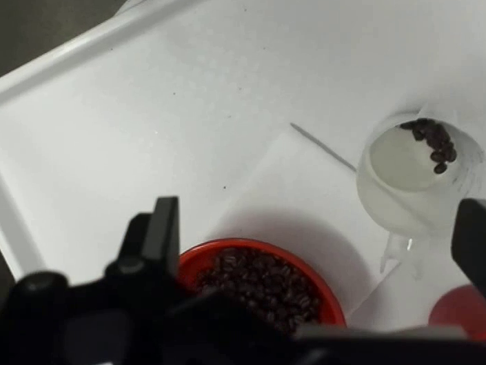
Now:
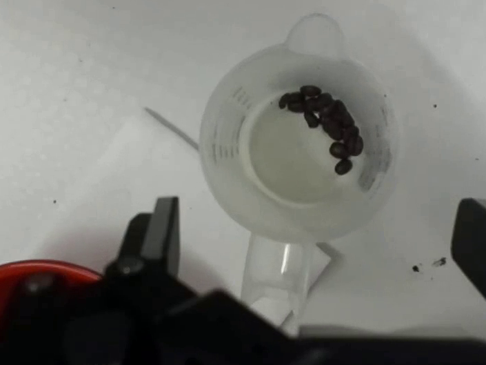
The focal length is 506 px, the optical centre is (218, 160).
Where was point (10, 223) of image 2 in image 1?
[193, 202]
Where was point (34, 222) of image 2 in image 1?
[210, 202]
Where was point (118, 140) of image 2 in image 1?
[271, 146]
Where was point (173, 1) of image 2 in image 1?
[311, 44]
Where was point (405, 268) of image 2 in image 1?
hidden
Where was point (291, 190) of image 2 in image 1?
[401, 183]
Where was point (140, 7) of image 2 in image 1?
[286, 49]
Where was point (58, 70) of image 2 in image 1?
[224, 95]
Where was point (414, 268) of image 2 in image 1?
out of view
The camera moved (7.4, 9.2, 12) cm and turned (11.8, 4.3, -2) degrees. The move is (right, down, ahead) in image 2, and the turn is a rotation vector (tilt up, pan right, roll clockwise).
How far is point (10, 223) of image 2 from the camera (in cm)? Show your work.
In image 1: (193, 202)
Lens distortion: small
With the camera's turn undone = (193, 202) rotated by (-11.8, -4.3, 2) degrees = (149, 309)
Shift in x = 149 - 10 = 139 px
Pixels from centre = 149 - 218 = -69 px
Depth = (focal length · move right - pixels from centre · move ahead) / shift = (506 · 7.4 - (-69) · 12) / 139 = (3744.4 - (-828)) / 139 = 4572.4 / 139 = 32.9 cm
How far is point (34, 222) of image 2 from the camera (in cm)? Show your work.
In image 1: (210, 202)
Lens distortion: small
With the camera's turn undone = (210, 202) rotated by (-11.8, -4.3, 2) degrees = (167, 310)
Shift in x = 167 - 34 = 133 px
Pixels from centre = 167 - 218 = -51 px
Depth = (focal length · move right - pixels from centre · move ahead) / shift = (506 · 7.4 - (-51) · 12) / 133 = (3744.4 - (-612)) / 133 = 4356.4 / 133 = 32.8 cm
